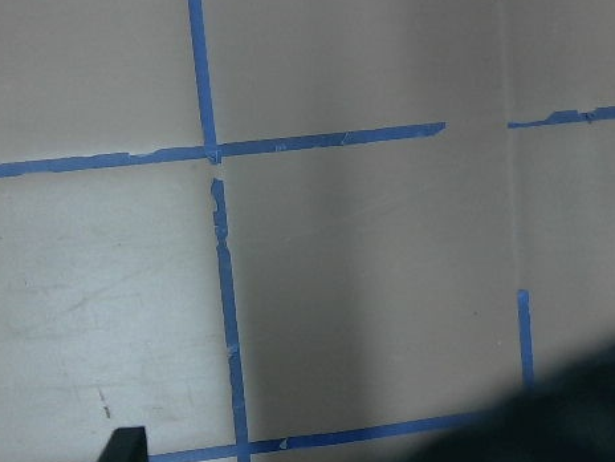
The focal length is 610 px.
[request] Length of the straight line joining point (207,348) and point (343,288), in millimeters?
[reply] 119
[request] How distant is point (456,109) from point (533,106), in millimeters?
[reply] 64
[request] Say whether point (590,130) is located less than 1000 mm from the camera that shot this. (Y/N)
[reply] Y
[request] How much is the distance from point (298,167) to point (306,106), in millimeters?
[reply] 48
